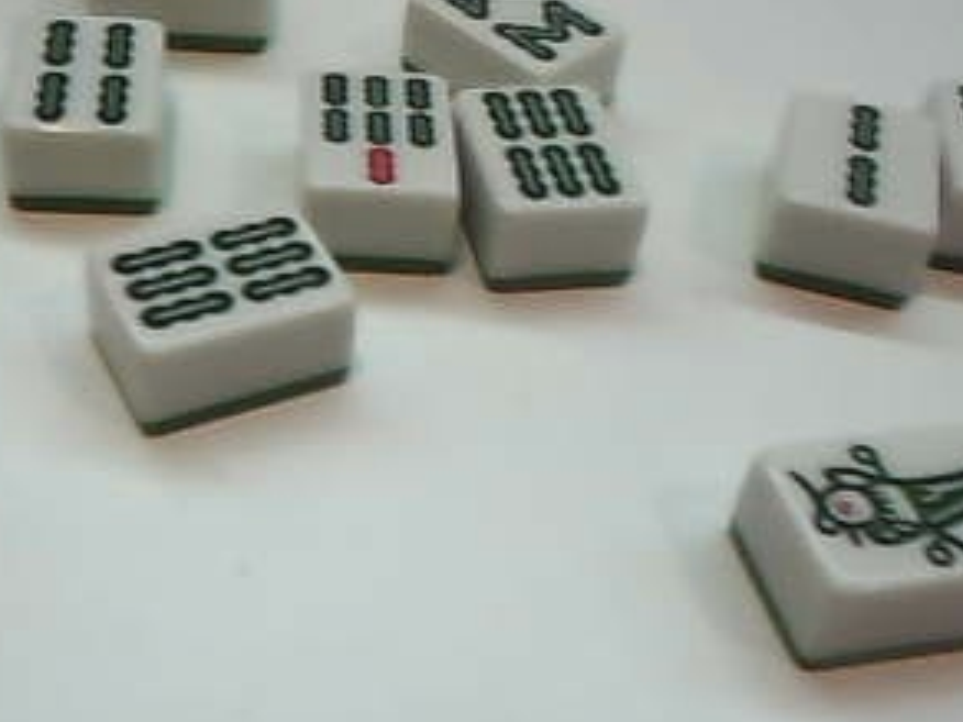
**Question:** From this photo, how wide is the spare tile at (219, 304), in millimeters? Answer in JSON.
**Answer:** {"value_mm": 48}

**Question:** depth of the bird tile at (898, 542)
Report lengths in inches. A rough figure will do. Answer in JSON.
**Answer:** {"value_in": 10}

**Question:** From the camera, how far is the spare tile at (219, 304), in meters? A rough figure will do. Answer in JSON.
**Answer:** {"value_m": 0.27}

